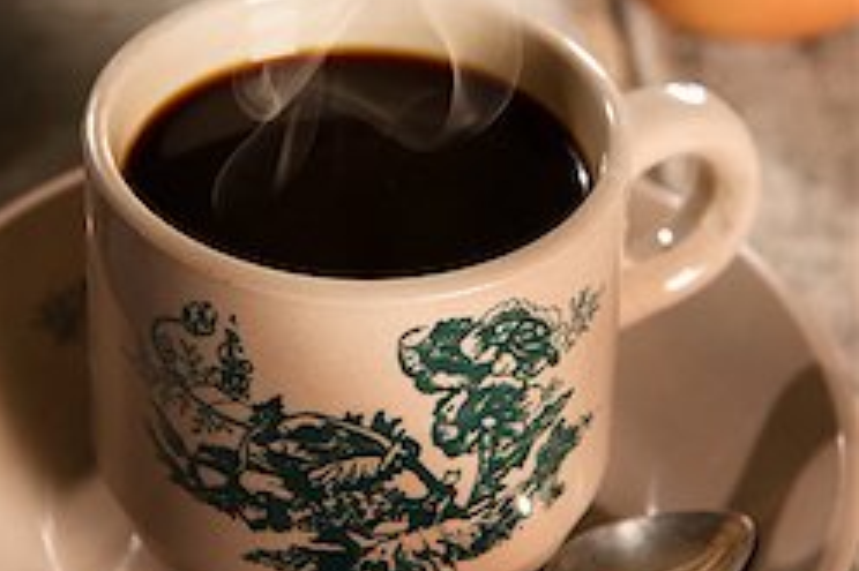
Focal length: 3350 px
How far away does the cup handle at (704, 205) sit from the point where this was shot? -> 54.6 cm
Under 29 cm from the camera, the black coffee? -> No
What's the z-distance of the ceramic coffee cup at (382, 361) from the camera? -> 48.3 cm
